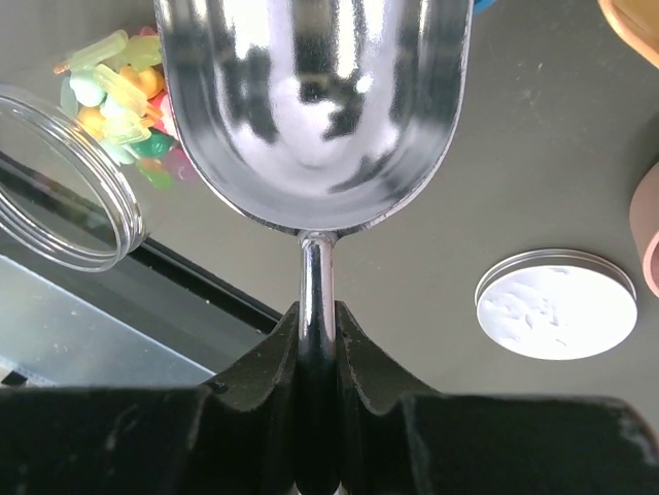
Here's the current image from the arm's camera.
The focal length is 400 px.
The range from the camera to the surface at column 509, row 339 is 26 cm.
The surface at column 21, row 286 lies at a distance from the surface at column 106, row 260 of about 37 cm.
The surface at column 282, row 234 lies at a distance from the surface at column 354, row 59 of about 19 cm.
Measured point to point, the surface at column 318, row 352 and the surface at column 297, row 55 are 7 cm apart.
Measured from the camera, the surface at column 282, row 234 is 28 cm away.
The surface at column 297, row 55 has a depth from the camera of 9 cm.
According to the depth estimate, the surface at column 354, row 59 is 9 cm from the camera.
